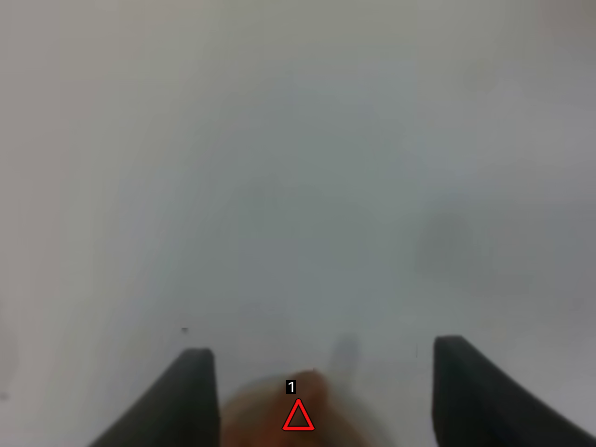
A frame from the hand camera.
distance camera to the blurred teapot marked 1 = 10.8 inches.
